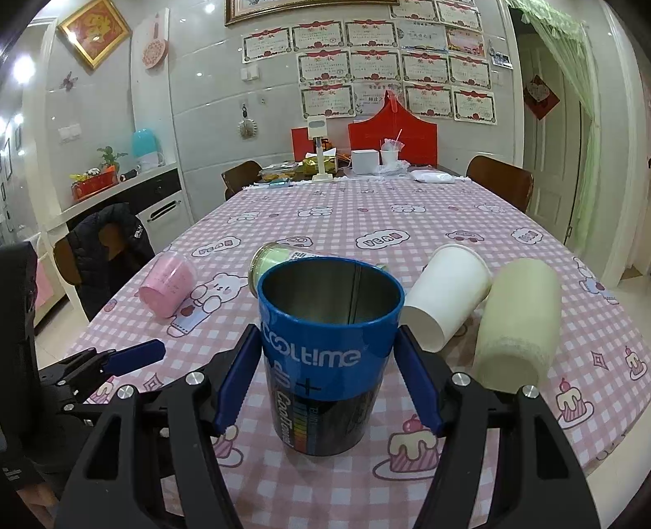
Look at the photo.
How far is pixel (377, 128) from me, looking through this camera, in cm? Depth: 102.3 cm.
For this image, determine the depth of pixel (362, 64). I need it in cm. I'd say 102.2 cm.
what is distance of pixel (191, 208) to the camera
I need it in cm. Its depth is about 153.0 cm.
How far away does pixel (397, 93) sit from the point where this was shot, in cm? Somewhere near 108.5 cm.
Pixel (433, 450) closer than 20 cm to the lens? Yes
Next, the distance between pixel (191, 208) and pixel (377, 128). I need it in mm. 1270 mm
